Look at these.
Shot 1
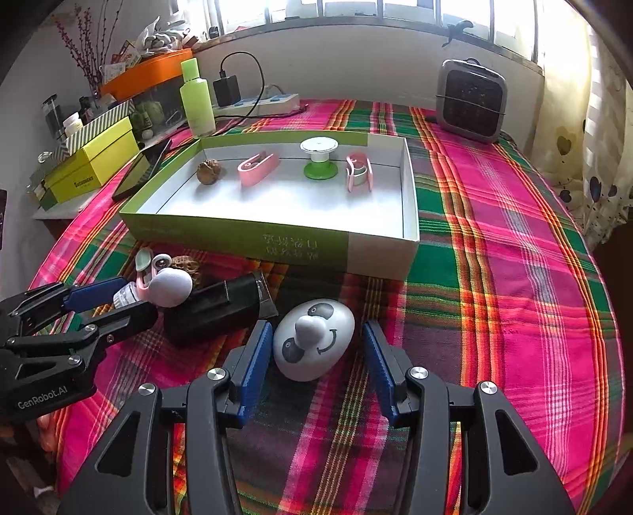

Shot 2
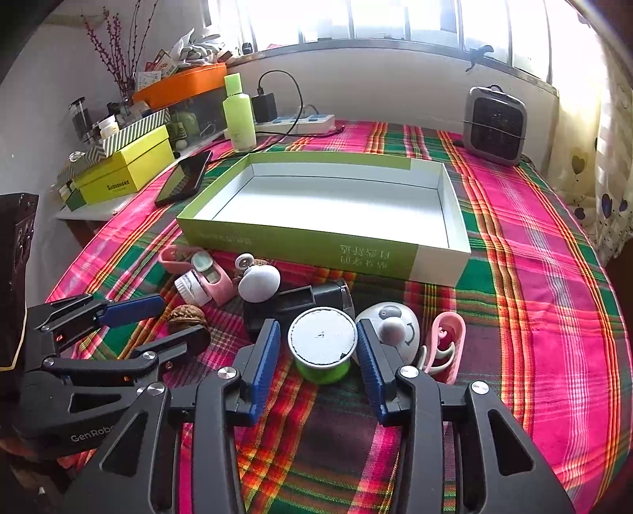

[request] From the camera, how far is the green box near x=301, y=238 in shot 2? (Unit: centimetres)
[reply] 17 cm
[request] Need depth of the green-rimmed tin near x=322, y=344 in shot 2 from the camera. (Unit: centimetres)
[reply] 11 cm
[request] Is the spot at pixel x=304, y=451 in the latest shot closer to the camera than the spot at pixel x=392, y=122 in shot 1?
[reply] Yes
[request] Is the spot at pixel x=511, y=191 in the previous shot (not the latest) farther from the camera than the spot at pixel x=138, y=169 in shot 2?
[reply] No
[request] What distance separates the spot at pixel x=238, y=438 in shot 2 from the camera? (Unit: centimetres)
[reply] 10 cm
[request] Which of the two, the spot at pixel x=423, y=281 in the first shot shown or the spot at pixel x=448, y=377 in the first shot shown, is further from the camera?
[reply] The spot at pixel x=423, y=281 in the first shot shown
